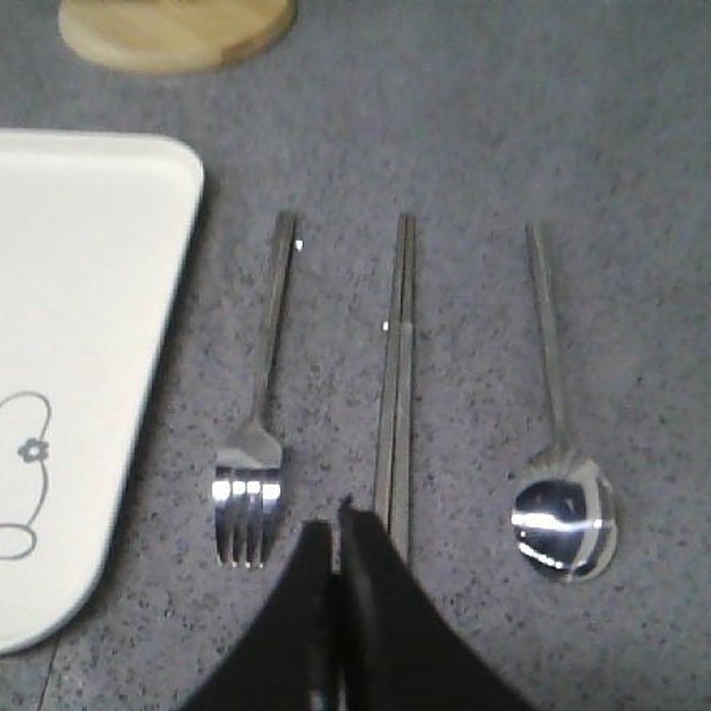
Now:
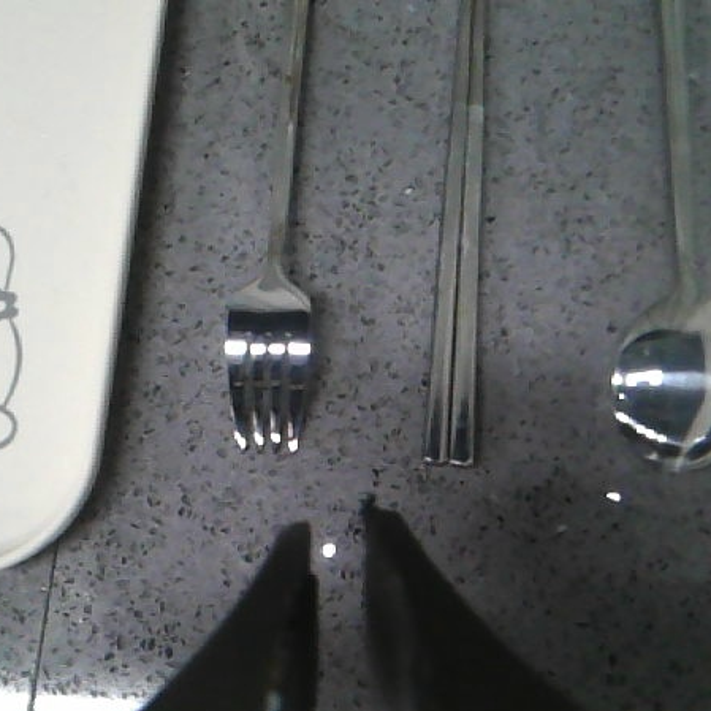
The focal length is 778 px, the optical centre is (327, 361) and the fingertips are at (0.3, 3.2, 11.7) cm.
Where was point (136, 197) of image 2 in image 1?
[153, 374]
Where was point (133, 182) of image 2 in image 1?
[151, 363]
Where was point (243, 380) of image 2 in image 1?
[225, 506]
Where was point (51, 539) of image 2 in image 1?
[55, 628]
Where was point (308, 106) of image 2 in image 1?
[284, 321]
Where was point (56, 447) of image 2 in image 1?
[67, 557]
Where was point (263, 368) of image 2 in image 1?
[242, 496]
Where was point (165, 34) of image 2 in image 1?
[185, 265]
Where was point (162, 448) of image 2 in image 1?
[154, 561]
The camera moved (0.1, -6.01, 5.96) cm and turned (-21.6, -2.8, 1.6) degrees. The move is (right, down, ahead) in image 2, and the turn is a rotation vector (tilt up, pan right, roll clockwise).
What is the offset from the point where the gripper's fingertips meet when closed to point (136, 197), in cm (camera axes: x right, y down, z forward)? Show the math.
In image 1: (153, 374)
Lens distortion: small
Without the rotation = (153, 374) rotated by (21.6, 2.8, -1.6) degrees = (179, 74)
Disparity in y = 74 − 197 = -123 px
Pixels from centre = 74 − 361 = -287 px
Depth = (focal length × move down − pixels from centre × move ahead) ÷ disparity = (778 × (-6.01) − (-287) × 5.96) ÷ (-123) = (-4675.78 − (-1710.52)) ÷ (-123) = -2965.26 ÷ (-123) = 24.1 cm
Right of the camera = (x − centre x) × depth ÷ focal length = (136 − 327) × 24.1 ÷ 778 = -5.9 cm
Down from the camera = (y − centre y) × depth ÷ focal length = (197 − 361) × 24.1 ÷ 778 = -5.1 cm
From the fingertips = (right, down, depth) − fingertips = (-5.9, -5.1, 24.1) − (0.3, 3.2, 11.7) = (-6.2, -8.3, 12.4) cm
Between the fingers? no
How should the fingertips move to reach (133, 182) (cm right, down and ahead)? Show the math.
In image 1: (151, 363)
Lens distortion: small
Without the rotation = (151, 363) rotated by (21.6, 2.8, -1.6) degrees = (176, 62)
Disparity in y = 62 − 182 = -120 px
Pixels from centre = 62 − 361 = -299 px
Depth = (focal length × move down − pixels from centre × move ahead) ÷ disparity = (778 × (-6.01) − (-299) × 5.96) ÷ (-120) = (-4675.78 − (-1782.04)) ÷ (-120) = -2893.74 ÷ (-120) = 24.1 cm
Right of the camera = (x − centre x) × depth ÷ focal length = (133 − 327) × 24.1 ÷ 778 = -6.0 cm
Down from the camera = (y − centre y) × depth ÷ focal length = (182 − 361) × 24.1 ÷ 778 = -5.5 cm
From the fingertips = (right, down, depth) − fingertips = (-6.0, -5.5, 24.1) − (0.3, 3.2, 11.7) = (-6.3, -8.7, 12.4) cm
Between the fingers? no
